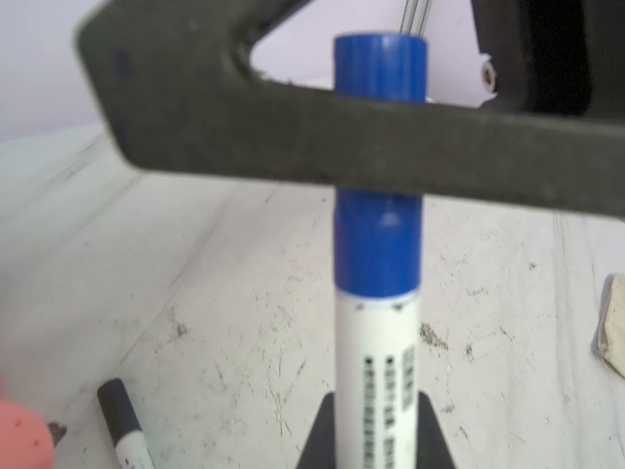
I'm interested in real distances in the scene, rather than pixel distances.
Measured point to point, the point at [268, 421] and the point at [542, 445] are 18.9 cm apart.
The segment joining the point at [255, 450] and the point at [214, 380] has a length of 5.0 cm.
The estimated depth of the point at [542, 445] from the camera is 27.5 cm.
By my estimate, the point at [472, 334] is 33.1 cm from the camera.
Comparing the point at [214, 380] with the point at [508, 30], the object at greater depth is the point at [214, 380].
distance from the point at [472, 334] to the point at [508, 30] is roughly 30.5 cm
